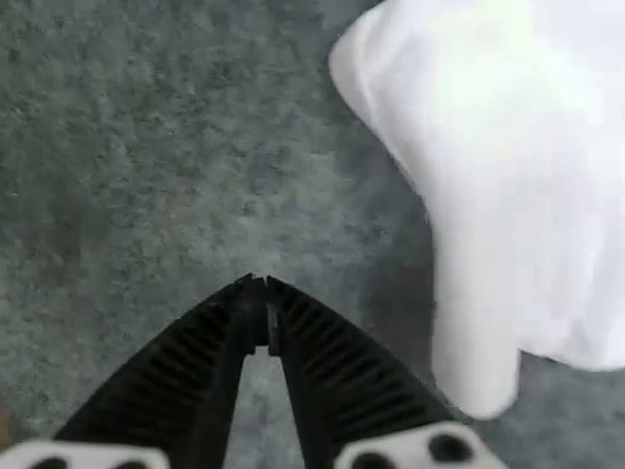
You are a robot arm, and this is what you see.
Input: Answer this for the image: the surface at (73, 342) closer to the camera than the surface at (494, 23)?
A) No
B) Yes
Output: A
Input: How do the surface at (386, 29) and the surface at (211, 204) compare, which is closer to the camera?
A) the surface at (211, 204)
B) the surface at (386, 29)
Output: B
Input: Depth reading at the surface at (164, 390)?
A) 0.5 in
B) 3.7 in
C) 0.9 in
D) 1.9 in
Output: B
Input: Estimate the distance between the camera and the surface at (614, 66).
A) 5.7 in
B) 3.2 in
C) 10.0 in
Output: A
